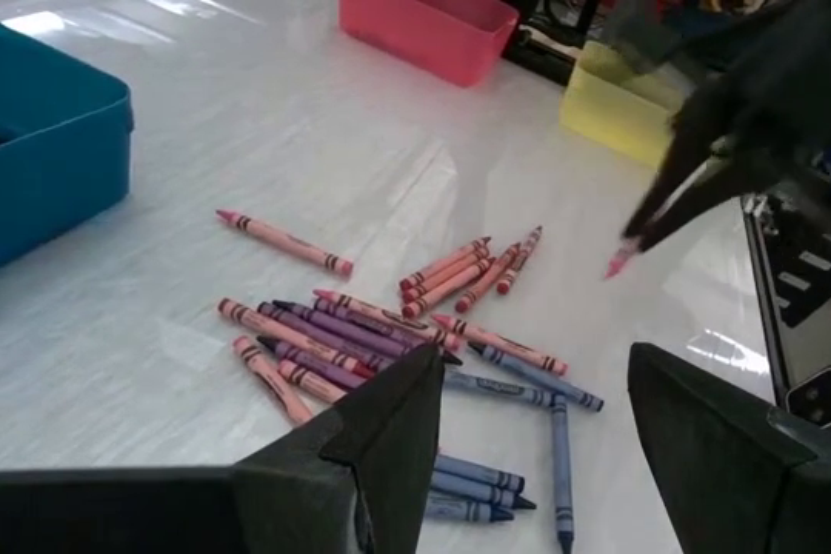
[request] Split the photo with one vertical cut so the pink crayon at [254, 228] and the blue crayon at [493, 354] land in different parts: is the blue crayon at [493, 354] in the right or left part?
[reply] right
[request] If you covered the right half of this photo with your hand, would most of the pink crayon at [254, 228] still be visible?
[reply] yes
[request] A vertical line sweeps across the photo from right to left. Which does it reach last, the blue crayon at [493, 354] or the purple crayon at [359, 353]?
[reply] the purple crayon
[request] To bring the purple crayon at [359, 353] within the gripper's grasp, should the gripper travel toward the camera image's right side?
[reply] no
